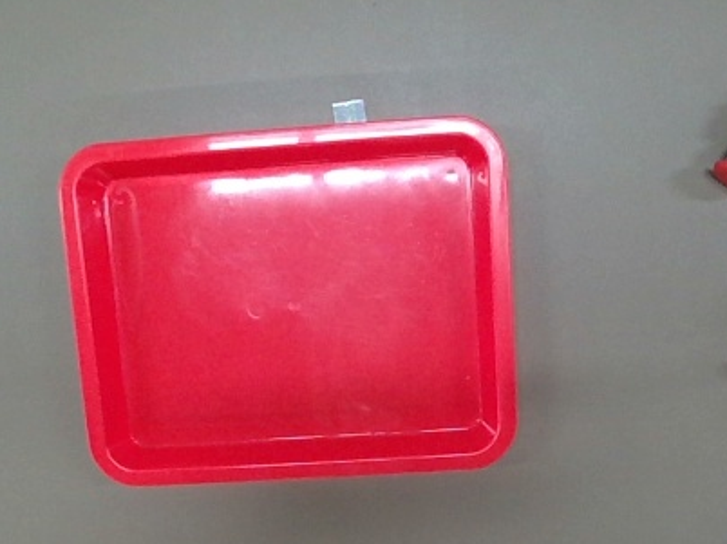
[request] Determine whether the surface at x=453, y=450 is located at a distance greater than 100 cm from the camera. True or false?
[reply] false
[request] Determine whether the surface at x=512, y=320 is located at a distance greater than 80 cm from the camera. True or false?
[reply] false
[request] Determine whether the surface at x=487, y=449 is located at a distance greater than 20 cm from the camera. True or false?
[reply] true
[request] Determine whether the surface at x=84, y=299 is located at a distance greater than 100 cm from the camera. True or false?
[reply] false
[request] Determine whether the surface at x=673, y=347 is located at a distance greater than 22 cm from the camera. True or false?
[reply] true
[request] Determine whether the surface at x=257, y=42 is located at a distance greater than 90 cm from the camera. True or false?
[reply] false
